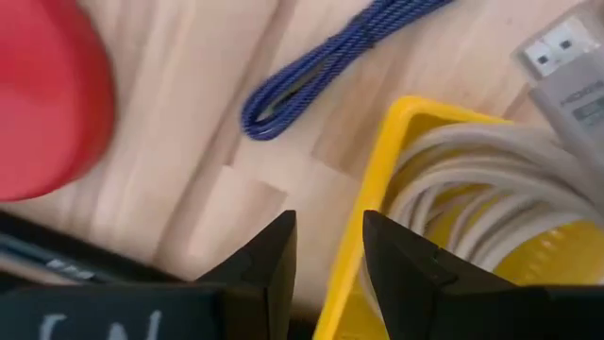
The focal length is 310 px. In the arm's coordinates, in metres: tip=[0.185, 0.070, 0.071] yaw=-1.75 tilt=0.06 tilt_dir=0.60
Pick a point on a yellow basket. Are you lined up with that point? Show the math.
Yellow basket: pixel (529, 264)
Where the gripper would land: (327, 161)
Error right in the picture ≈ 0.128 m
Error up in the picture ≈ -0.063 m
Picture right, in the arm's axes = (cos(yaw), sin(yaw)) = (cos(-1.75), sin(-1.75)) = (-0.178, -0.984)
Picture up, in the arm's axes = (-sin(yaw), cos(yaw)) = (0.984, -0.178)
Move = error right · picture right + error up · picture up = 0.128 · (-0.178, -0.984) + (-0.063) · (0.984, -0.178) = (-0.085, -0.115) m
New position = tip + move = (0.185, 0.070) + (-0.085, -0.115) = (0.100, -0.045) m
Distance to move = √((-0.085)² + (-0.115)²) = 0.143 m
Lined up (within 0.02 m)? 0.143 ≥ 0.02, so no
